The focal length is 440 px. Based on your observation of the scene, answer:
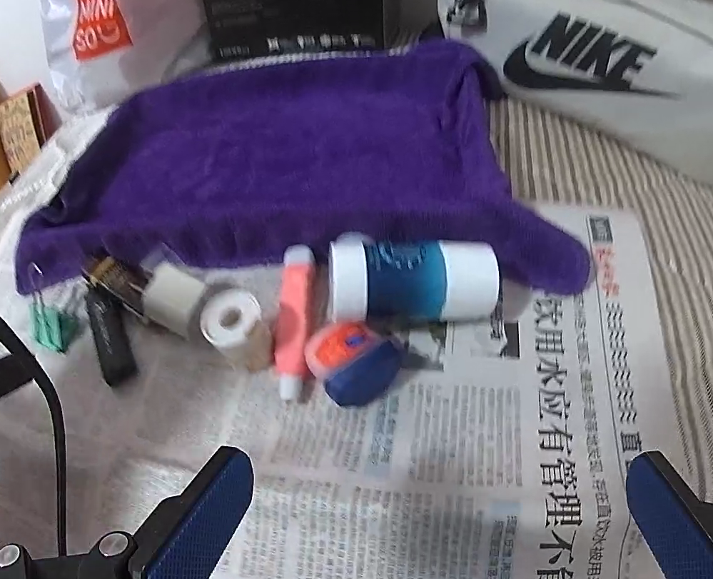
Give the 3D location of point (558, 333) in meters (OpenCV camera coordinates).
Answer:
(0.099, 0.021, 0.201)

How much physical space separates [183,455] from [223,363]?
52 mm

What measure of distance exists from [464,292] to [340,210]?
0.077 metres

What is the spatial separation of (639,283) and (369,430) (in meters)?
0.164

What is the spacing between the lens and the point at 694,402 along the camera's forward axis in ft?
0.541

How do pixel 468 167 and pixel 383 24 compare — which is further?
pixel 383 24

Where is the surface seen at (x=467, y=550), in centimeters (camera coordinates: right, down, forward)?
(4.0, 10.1, 14.5)

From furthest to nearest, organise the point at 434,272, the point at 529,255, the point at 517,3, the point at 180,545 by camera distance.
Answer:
the point at 517,3 > the point at 529,255 > the point at 434,272 > the point at 180,545

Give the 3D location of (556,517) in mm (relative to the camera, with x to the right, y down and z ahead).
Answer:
(77, 91, 146)

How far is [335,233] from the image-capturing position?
0.231 metres

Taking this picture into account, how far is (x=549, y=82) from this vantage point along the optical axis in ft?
0.980

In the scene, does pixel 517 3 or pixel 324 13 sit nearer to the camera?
pixel 517 3

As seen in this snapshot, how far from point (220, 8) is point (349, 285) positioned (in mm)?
428

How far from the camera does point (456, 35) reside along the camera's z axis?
33.2cm

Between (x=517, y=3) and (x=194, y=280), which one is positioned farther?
(x=517, y=3)

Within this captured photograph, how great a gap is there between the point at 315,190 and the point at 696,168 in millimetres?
290

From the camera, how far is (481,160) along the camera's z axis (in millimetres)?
238

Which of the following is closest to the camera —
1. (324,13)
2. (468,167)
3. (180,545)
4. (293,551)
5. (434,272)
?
(180,545)

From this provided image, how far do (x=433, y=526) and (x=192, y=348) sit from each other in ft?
0.499

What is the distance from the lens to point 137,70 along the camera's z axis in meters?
0.427

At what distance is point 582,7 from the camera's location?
24.7 centimetres

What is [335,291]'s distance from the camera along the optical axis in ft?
0.613

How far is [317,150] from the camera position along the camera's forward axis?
0.314 metres
